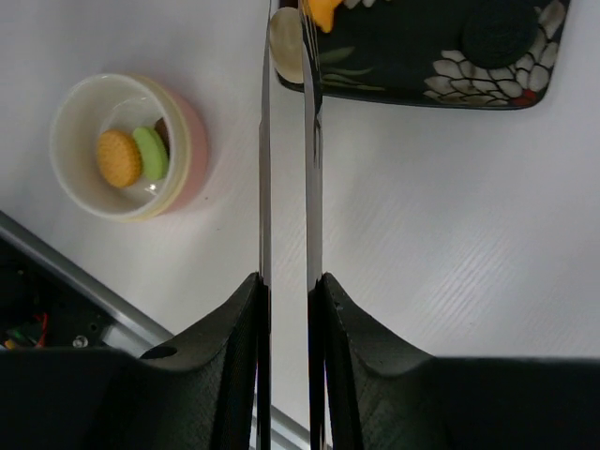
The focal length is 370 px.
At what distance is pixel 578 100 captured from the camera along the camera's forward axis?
26.1cm

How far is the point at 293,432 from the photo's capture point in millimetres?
345

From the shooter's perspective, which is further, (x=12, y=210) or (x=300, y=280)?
(x=12, y=210)

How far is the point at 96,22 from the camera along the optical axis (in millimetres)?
322

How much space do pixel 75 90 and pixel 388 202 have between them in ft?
0.84

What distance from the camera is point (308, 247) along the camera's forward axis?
31.2 cm

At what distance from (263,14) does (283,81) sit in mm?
72

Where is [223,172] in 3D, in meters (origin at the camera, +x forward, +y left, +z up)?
(0.320, 0.066, 0.048)

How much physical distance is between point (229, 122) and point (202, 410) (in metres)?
0.29

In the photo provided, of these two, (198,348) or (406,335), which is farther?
(406,335)

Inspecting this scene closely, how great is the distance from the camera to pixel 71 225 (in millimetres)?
357

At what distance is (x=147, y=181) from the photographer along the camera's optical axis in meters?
0.31

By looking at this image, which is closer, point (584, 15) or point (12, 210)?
point (584, 15)

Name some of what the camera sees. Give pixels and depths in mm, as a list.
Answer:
- plate (403,52): 270 mm

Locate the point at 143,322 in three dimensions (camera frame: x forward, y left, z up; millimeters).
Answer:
(360, 154, -93)

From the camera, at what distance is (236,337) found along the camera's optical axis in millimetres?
85

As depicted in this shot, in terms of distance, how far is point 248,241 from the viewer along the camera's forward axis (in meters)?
0.33

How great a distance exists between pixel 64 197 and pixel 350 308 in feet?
1.16
